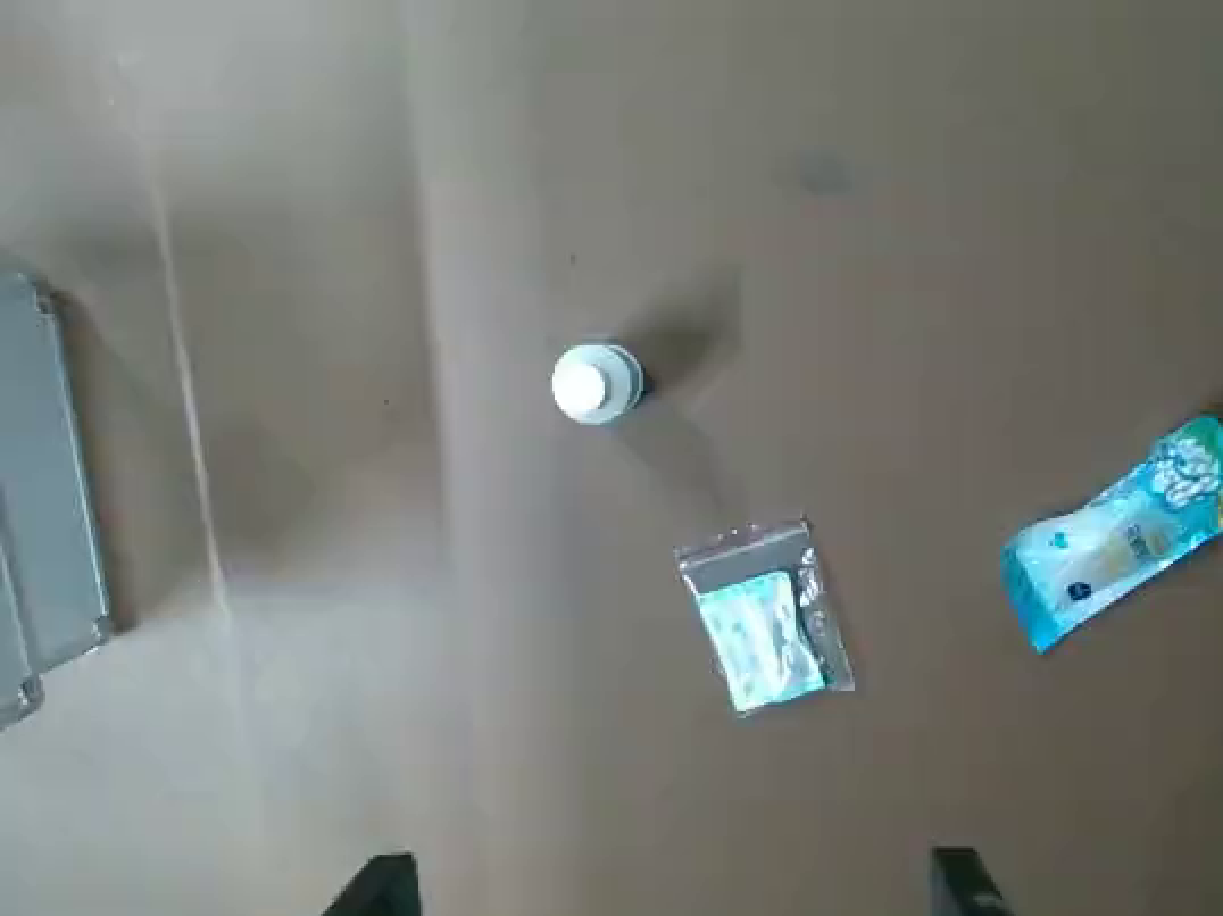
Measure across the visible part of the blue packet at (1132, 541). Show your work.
Actual span ≈ 6.5 cm
Edge pixels: (1103, 493), (1153, 575)
Span in the image = sqrt((1153 - 1103)^2 + (575 - 493)^2) = 96 px
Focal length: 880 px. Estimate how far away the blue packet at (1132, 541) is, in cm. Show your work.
Distance from the camera = focal length * actual span / span in the image = 880 * 6.5 / 96 = 59.6 cm
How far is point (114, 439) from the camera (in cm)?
58.8
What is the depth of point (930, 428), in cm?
56.8
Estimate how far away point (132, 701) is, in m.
0.63
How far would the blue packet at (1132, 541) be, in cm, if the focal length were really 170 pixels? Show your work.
Distance from the camera = focal length * actual span / span in the image = 170 * 6.5 / 96 = 11.5 cm
